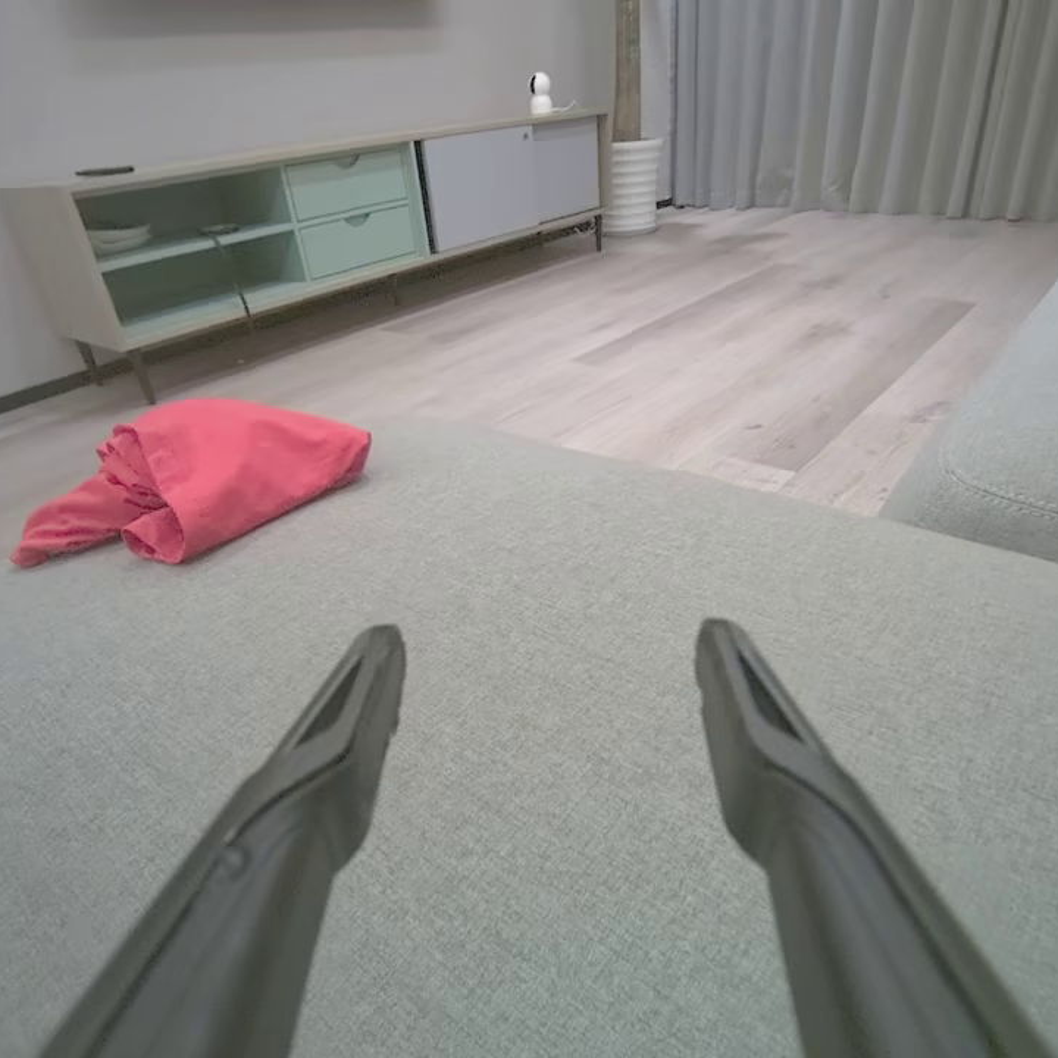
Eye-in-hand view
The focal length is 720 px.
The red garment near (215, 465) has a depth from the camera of 16.4 in.
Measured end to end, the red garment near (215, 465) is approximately 7.8 in.
